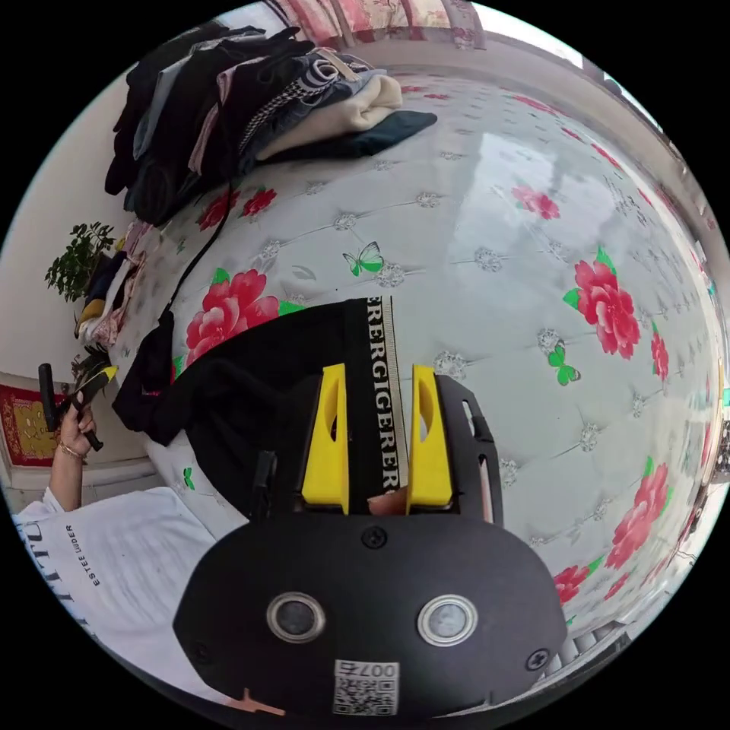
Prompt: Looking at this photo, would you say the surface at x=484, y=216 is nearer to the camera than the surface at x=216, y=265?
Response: Yes.

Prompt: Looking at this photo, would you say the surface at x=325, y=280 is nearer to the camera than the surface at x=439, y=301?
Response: No.

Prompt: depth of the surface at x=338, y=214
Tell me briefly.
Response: Roughly 268 millimetres.

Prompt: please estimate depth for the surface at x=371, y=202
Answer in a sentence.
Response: Its depth is about 259 millimetres.

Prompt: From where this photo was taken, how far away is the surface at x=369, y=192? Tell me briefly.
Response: 263 millimetres or so.

